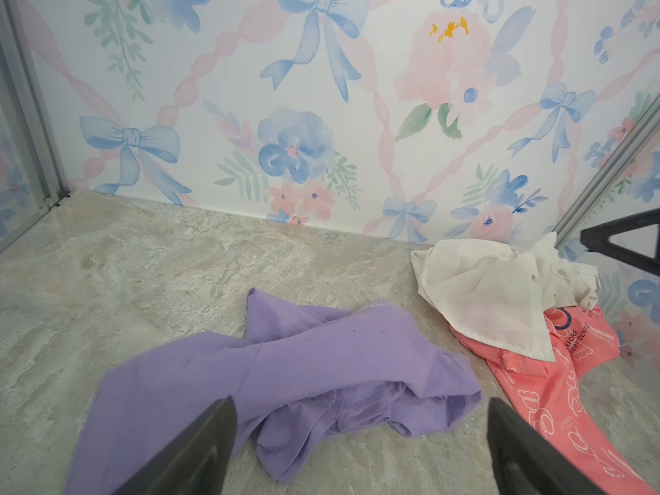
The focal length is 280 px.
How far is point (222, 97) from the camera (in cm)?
47.6
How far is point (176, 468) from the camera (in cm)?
6.4
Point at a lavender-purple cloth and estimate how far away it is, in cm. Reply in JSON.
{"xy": [312, 364], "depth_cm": 28.4}
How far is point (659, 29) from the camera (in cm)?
57.2
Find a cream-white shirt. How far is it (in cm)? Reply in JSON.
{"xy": [483, 291], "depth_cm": 46.5}
